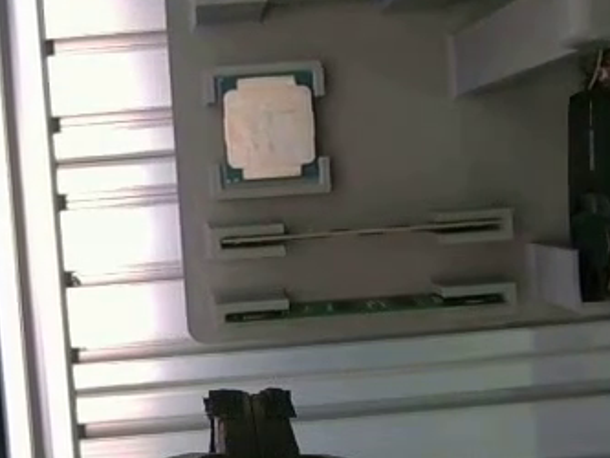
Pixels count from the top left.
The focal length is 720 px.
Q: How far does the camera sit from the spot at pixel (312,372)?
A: 38.4 cm
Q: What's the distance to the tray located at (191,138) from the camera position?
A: 35.7 cm
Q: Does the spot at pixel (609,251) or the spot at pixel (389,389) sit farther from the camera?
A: The spot at pixel (389,389)
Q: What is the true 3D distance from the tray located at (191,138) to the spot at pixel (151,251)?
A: 6.3 cm
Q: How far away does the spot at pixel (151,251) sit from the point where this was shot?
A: 36.8 cm
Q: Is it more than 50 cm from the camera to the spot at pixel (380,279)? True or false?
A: False
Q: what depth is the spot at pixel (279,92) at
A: 34.9 cm
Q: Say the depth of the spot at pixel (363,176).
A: 36.9 cm
